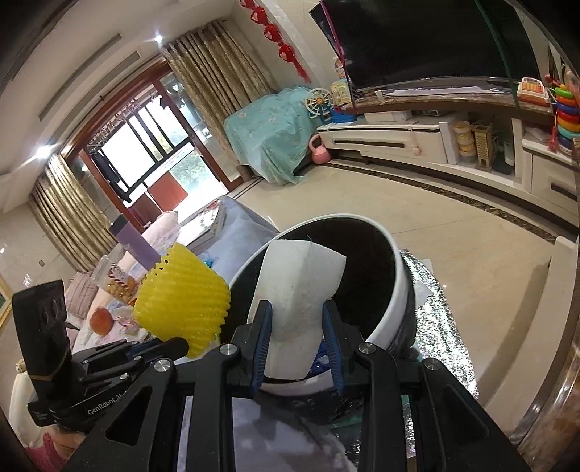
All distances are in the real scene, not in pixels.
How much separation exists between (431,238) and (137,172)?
4.27m

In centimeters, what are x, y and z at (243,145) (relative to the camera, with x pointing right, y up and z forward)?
(-51.7, 107.2, 212.0)

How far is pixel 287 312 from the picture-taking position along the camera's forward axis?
0.12 meters

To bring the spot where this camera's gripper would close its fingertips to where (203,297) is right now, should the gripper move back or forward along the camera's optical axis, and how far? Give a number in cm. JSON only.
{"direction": "forward", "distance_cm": 3.5}

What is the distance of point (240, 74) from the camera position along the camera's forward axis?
2.08m

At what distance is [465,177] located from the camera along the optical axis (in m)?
0.77

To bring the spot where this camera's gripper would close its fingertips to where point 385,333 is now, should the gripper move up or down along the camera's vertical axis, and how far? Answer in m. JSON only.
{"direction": "down", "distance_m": 0.022}

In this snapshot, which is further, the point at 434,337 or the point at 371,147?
the point at 371,147

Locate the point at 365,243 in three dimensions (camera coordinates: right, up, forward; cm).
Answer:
(7.5, 0.5, 22.2)

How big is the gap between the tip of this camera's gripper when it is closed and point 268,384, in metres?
0.07

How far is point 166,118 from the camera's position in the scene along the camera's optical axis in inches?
115.31

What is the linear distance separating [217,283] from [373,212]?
3.415 feet

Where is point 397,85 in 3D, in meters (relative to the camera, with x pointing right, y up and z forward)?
(0.615, 0.953, 0.946)

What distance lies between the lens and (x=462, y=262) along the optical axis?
24.35 inches

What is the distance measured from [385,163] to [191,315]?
1467mm

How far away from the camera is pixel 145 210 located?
3301 mm

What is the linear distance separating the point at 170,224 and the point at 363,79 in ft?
6.87

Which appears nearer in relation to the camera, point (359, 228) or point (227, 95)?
point (359, 228)

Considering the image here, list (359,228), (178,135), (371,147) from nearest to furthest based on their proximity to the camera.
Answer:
(359,228) < (371,147) < (178,135)

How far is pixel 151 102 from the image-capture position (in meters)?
2.56

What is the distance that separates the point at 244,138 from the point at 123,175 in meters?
2.73

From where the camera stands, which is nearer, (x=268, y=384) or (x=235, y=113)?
(x=268, y=384)

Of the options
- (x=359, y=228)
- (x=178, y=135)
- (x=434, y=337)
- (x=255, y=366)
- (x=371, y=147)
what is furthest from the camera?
(x=178, y=135)

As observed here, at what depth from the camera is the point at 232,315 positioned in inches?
8.78

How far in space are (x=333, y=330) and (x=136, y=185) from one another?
4308mm

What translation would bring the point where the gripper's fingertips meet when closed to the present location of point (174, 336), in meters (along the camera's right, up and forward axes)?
(-0.091, -0.031, 0.013)

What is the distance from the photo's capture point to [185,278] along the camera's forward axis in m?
0.16
